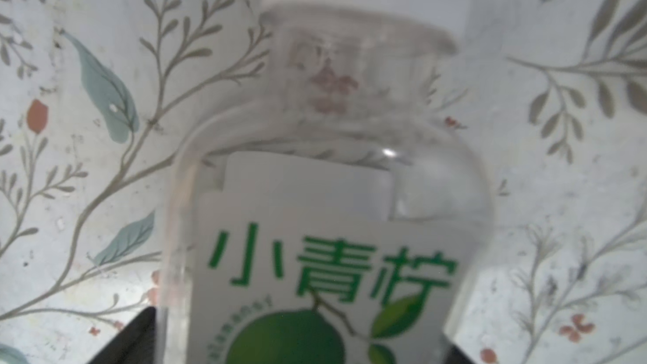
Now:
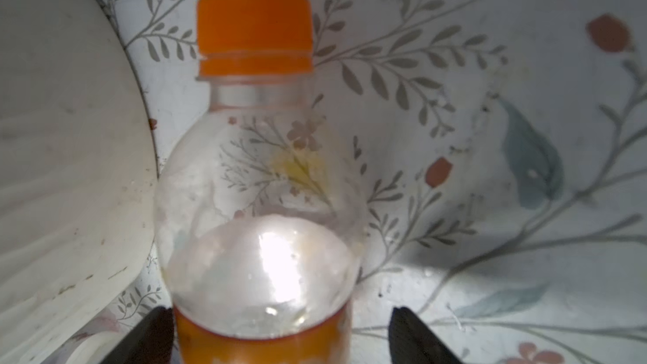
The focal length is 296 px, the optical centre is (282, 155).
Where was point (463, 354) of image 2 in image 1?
[114, 300]
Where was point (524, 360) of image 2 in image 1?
[159, 288]
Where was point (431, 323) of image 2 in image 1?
[80, 279]
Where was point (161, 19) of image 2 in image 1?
out of view
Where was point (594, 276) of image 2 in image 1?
[180, 195]
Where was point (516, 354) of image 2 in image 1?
[152, 284]
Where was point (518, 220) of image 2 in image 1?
[116, 155]
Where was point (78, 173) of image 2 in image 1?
out of view
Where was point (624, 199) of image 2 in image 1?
[179, 123]
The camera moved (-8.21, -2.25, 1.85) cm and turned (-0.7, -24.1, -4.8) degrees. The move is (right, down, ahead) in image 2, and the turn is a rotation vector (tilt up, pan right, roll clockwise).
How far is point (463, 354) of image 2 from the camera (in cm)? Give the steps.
Same point in image 1: (114, 300)
Lens distortion: small, but non-square pixels can throw off triangulation
Estimated depth ≈ 10.8 cm
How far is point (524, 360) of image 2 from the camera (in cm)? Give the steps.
Same point in image 1: (159, 288)
Lens distortion: small, but non-square pixels can throw off triangulation
Estimated depth ≈ 9.9 cm
